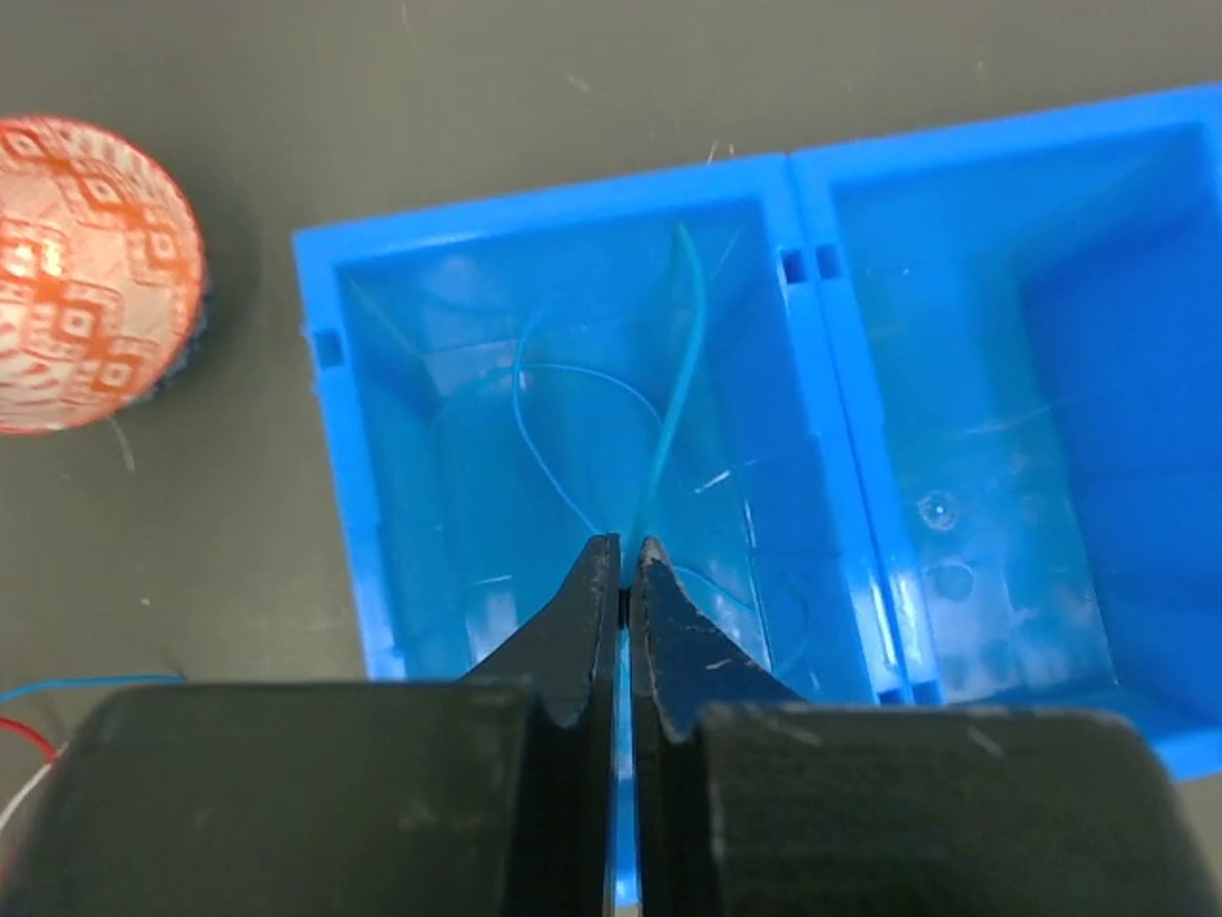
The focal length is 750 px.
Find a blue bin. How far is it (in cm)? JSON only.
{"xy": [562, 297], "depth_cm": 28.9}
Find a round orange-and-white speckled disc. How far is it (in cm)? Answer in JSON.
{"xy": [100, 234], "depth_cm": 31.0}
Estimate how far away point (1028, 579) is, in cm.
33.5
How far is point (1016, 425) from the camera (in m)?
0.342
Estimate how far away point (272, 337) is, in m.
0.327
